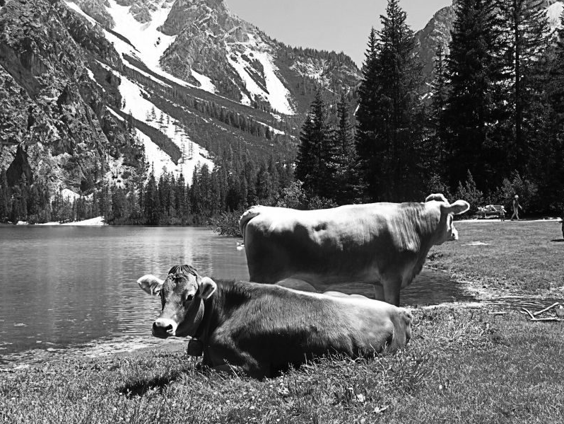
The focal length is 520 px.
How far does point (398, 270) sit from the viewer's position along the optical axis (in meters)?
10.2

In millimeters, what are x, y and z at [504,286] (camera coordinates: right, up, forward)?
(7488, -2496, 17986)

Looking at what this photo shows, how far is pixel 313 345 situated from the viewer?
702 cm

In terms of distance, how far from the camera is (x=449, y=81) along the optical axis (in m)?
62.0

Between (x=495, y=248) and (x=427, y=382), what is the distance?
20762 millimetres

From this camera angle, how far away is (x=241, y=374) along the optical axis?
22.4 ft

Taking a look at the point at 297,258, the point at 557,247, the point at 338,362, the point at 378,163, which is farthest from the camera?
the point at 378,163

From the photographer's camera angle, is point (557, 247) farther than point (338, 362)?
Yes

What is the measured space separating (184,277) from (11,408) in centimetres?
253

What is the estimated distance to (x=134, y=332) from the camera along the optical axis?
50.3ft

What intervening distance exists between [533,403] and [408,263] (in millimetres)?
4764

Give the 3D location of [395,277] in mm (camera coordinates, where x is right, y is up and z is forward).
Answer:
(2168, -1246, 10154)

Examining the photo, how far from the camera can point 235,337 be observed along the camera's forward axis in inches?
279

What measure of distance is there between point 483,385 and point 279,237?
450cm

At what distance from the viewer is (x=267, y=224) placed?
9860mm

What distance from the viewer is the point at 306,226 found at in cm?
983

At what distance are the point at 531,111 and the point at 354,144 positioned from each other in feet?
80.1

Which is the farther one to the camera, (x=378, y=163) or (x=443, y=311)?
(x=378, y=163)

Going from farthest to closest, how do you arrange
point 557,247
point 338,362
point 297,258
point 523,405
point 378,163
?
1. point 378,163
2. point 557,247
3. point 297,258
4. point 338,362
5. point 523,405

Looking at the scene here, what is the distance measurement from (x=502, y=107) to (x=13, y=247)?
56.3 metres

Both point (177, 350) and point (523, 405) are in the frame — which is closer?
point (523, 405)

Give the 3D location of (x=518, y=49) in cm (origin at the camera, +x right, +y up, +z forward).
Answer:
(2413, 1655, 5444)

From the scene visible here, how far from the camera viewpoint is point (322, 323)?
712 cm
